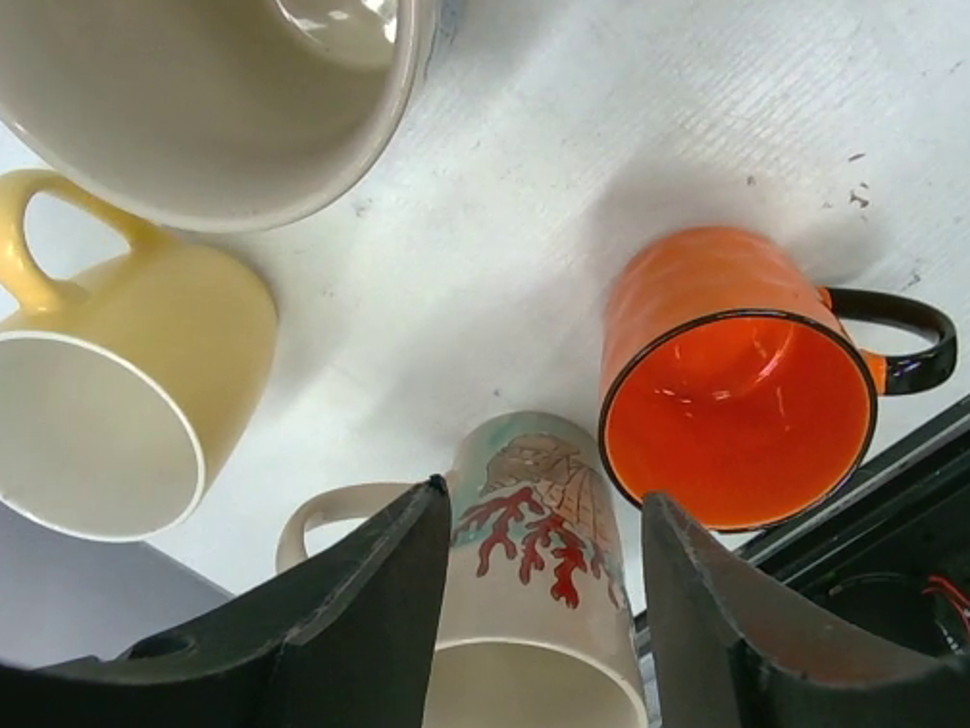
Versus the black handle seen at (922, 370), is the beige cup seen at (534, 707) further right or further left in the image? left
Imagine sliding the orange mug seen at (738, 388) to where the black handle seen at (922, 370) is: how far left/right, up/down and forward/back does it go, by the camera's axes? right 45 mm, then up 3 mm, then back 66 mm
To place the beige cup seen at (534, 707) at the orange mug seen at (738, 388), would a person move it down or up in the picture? up
